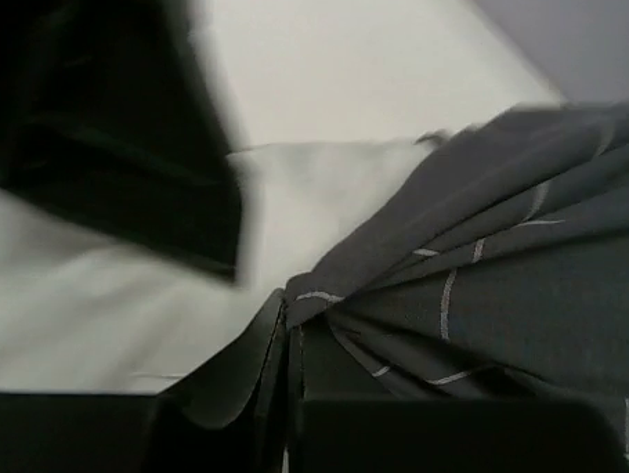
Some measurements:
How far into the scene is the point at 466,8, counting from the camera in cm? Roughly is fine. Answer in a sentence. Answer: The estimated depth of the point at 466,8 from the camera is 54 cm.
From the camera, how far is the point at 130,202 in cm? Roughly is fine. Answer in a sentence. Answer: From the viewpoint of this photo, the point at 130,202 is 15 cm away.
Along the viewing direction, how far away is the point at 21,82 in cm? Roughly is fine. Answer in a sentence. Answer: The camera depth at the point at 21,82 is 13 cm.
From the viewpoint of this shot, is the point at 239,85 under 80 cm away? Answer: Yes
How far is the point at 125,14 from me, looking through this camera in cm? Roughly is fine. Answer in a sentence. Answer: The point at 125,14 has a depth from the camera of 13 cm.
